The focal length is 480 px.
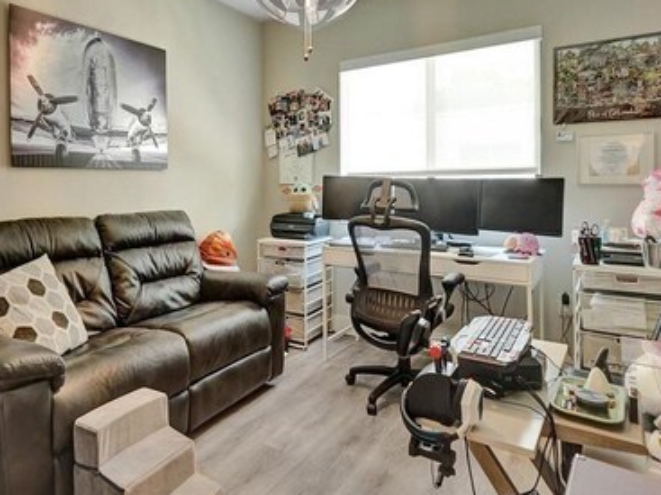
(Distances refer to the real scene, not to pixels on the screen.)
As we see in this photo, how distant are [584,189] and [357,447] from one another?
2.11m

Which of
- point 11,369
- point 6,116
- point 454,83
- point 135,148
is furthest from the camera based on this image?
point 454,83

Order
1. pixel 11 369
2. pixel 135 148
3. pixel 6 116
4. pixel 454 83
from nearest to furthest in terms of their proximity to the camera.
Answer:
pixel 11 369
pixel 6 116
pixel 135 148
pixel 454 83

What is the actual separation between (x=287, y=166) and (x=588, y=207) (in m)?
2.18

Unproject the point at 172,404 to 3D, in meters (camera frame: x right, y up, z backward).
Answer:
(-0.74, -0.70, -2.17)

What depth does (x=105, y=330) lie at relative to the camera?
234cm

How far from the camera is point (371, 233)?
297 centimetres

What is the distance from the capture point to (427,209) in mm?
3439

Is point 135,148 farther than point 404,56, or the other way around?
point 404,56

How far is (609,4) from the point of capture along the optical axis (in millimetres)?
3056

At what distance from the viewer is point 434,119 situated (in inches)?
143

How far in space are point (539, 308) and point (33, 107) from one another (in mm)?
3304

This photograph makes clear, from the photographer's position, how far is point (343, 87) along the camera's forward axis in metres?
3.87

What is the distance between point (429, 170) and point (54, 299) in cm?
271

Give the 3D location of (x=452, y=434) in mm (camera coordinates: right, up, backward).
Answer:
(271, -434, -1293)

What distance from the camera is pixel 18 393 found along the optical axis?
1498 mm

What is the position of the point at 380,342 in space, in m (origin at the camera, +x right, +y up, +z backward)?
(0.24, -0.50, -2.83)

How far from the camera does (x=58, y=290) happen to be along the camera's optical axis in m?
2.10

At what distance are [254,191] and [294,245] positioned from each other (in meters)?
0.91

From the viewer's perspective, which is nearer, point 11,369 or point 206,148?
point 11,369

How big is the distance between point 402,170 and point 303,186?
0.79 m

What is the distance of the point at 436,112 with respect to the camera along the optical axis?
3.62 metres

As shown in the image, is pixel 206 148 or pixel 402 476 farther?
pixel 206 148
